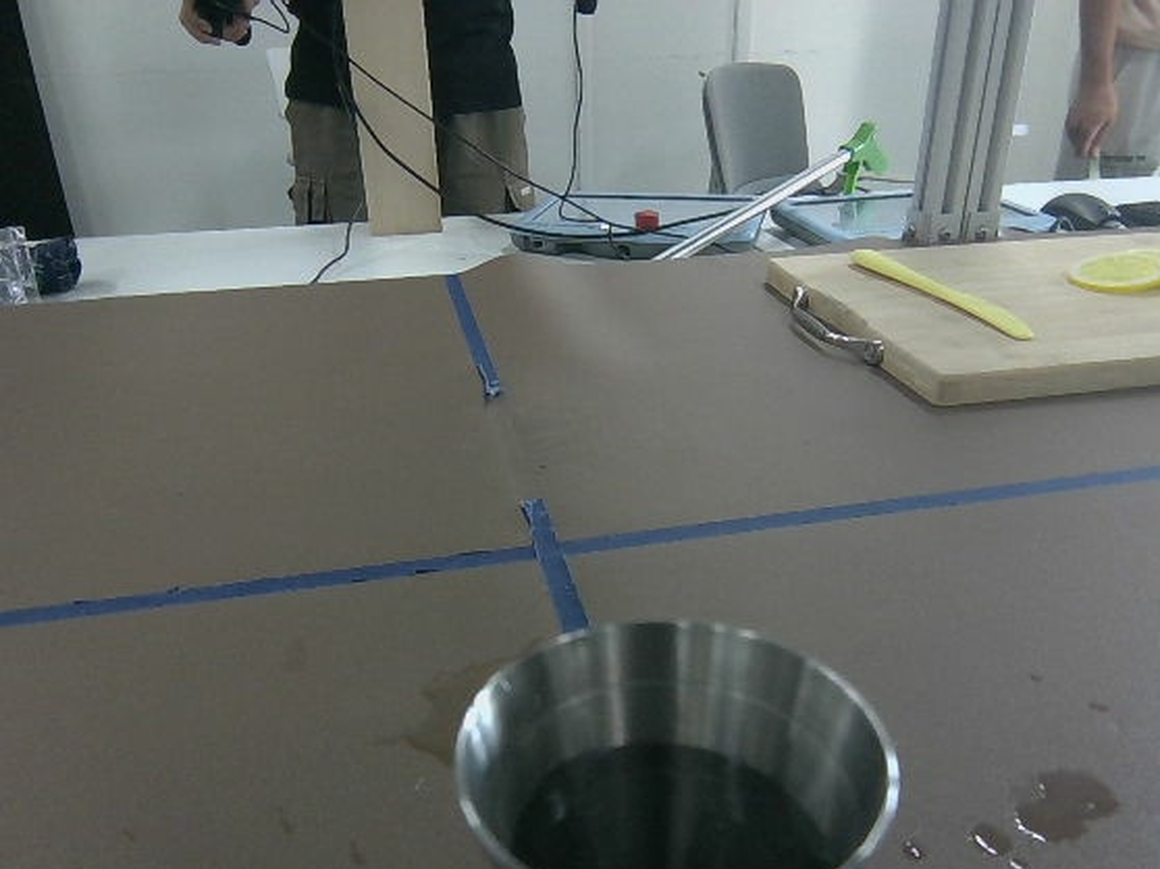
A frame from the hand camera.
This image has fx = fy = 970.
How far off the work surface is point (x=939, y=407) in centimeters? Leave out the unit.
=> 0.0
